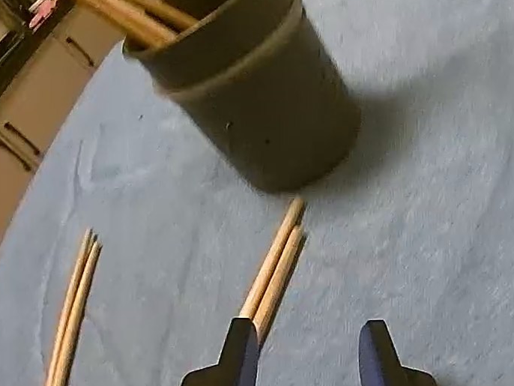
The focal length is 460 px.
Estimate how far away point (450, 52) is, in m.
0.234
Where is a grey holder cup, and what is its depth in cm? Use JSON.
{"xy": [256, 79], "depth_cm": 18.0}
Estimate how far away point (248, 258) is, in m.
0.217
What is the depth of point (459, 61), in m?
0.226
